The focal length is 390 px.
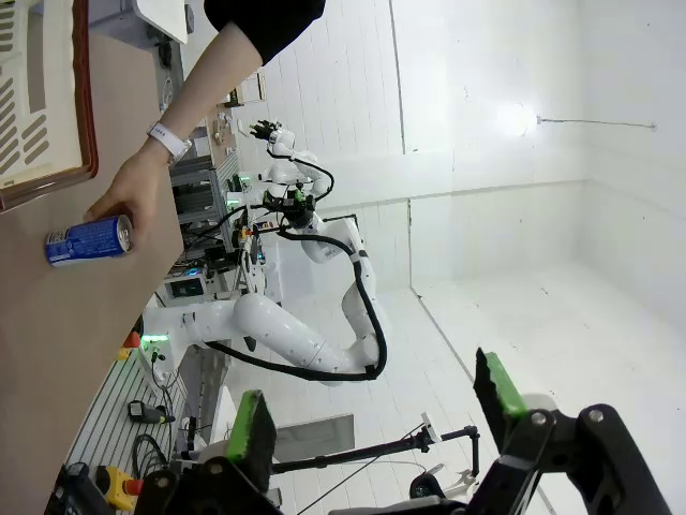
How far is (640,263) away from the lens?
12.057 feet

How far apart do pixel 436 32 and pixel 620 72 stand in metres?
2.223

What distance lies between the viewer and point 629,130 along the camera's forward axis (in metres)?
3.417

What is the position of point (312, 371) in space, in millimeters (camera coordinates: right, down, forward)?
(-82, 279, 987)

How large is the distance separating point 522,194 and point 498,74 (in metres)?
1.531

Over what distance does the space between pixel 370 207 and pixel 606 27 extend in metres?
3.738

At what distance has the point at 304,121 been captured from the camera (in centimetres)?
403.6

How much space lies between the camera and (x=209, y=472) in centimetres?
8.7

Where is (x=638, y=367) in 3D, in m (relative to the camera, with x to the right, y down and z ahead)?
(2.830, 0.986, 2.877)

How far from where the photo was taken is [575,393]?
9.399ft

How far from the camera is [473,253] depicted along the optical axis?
4812 millimetres

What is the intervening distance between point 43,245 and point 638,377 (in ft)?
13.426

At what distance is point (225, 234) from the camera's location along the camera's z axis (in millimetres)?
2596

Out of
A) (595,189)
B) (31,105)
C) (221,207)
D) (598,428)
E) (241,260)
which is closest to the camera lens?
(598,428)

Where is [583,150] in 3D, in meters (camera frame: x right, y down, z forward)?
(3.171, -1.505, 4.304)

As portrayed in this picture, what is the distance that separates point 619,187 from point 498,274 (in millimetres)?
1994

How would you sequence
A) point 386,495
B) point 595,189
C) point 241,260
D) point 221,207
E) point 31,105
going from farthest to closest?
point 595,189 > point 241,260 > point 221,207 > point 386,495 > point 31,105

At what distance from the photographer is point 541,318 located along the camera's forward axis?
12.853 ft

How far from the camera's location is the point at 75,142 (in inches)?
9.87

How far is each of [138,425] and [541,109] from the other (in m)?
4.951

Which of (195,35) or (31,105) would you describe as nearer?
(31,105)

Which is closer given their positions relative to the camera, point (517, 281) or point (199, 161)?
point (199, 161)

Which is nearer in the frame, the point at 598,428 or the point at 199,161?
the point at 598,428
